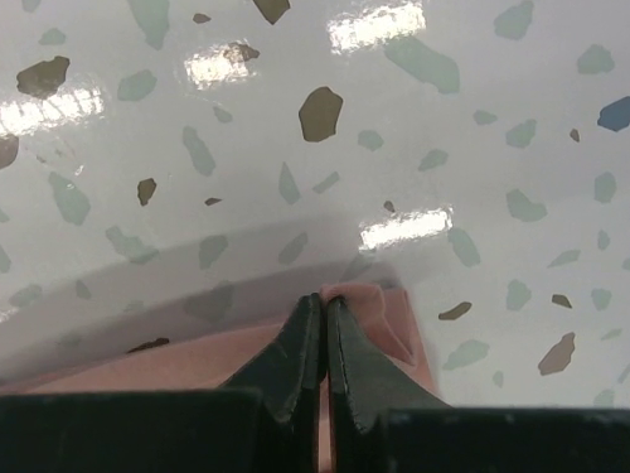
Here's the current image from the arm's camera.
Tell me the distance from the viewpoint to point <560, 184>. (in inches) 7.3 inches
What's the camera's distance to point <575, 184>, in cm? 18.5 centimeters
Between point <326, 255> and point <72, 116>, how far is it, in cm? 10.0 centimeters
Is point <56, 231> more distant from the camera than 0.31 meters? no
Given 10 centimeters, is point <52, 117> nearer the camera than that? no
